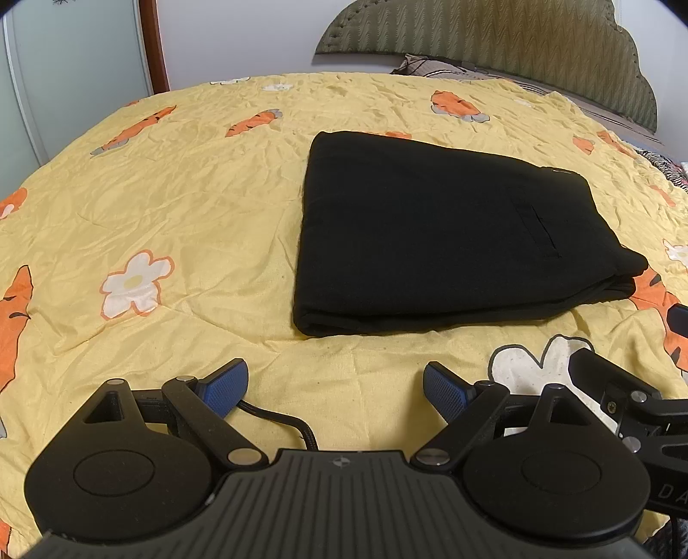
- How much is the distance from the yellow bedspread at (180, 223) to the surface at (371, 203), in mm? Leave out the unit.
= 156
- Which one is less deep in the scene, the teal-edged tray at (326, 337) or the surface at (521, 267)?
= Teal-edged tray not found
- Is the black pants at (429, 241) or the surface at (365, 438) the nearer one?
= surface at (365, 438)
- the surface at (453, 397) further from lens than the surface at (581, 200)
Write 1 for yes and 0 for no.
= 0
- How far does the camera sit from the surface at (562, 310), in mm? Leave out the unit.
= 170
